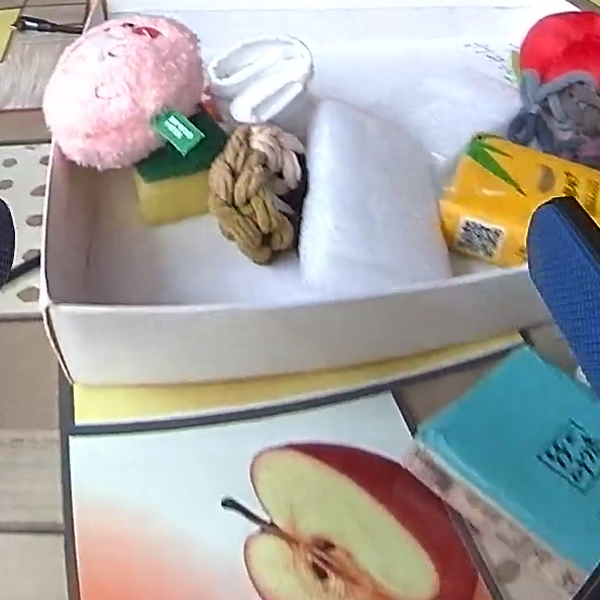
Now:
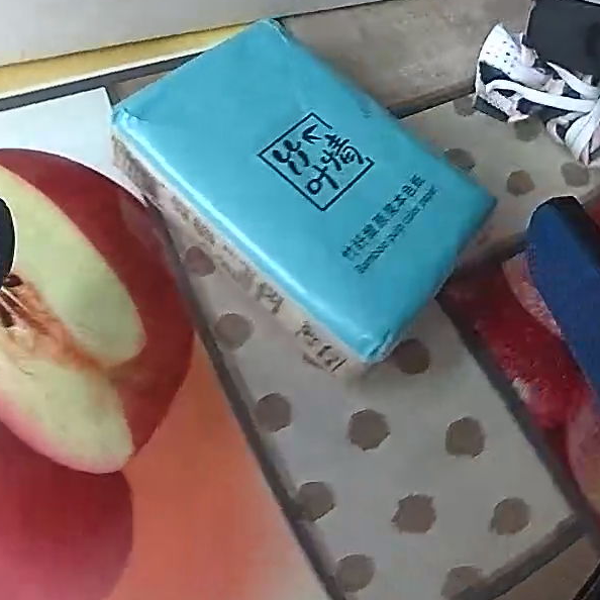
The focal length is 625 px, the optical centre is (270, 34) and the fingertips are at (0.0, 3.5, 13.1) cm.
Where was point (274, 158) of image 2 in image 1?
[547, 457]
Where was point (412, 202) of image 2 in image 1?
out of view
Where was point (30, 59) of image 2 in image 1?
[326, 367]
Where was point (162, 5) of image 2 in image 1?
[440, 329]
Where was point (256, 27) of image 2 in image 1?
[518, 352]
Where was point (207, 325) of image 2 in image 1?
[488, 570]
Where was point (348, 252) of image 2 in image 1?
out of view
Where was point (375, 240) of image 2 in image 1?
out of view
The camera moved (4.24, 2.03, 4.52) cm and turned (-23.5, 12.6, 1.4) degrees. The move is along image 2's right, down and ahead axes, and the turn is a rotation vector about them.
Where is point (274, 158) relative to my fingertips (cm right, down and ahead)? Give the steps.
Match in image 1: (547, 457)
Lens distortion: too large to triangulate
Depth by eye ≈ 12.3 cm
Right of the camera = (x - centre x) · depth / focal length = (274 - 270) · 12.3 / 625 = 0.1 cm
Down from the camera = (y - centre y) · depth / focal length = (158 - 34) · 12.3 / 625 = 2.4 cm
Offset = (right, down, depth) - fingertips = (0.1, 2.4, 12.3) - (0.0, 3.5, 13.1) = (0.1, -1.1, -0.8) cm
If I closed now, would that point be between the fingertips? maybe
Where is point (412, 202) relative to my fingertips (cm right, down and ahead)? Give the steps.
Match in image 1: out of view, so can't triangulate
Depth by eye ≈ 12.1 cm
Right of the camera ≈ 2.9 cm
Down from the camera ≈ 3.4 cm
Offset = (right, down, depth) - fingertips = (2.9, 3.4, 12.1) - (0.0, 3.5, 13.1) = (2.9, -0.1, -1.0) cm
If I closed now, would that point be between the fingertips? maybe
